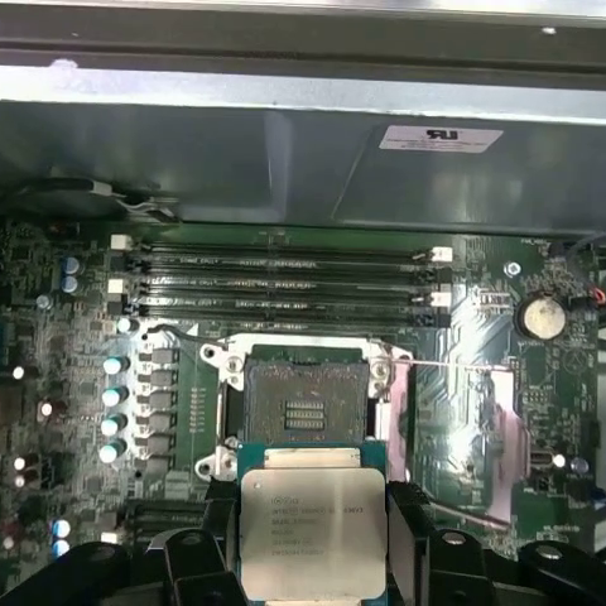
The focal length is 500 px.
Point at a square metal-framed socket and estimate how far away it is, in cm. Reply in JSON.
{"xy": [304, 405], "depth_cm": 24.0}
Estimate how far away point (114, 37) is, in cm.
9.6
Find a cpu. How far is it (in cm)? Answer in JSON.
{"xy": [313, 528], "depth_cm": 14.7}
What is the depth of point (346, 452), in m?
0.153
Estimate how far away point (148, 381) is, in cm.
24.2
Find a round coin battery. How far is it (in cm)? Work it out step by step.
Position in the image: (540, 316)
Edge pixels: (516, 318), (566, 318)
Size in the image = 566 - 516 = 50 px
Physical size: about 2.3 cm
Depth = focal length * physical size / size in the image = 500 * 2.3 / 50 = 23.0 cm
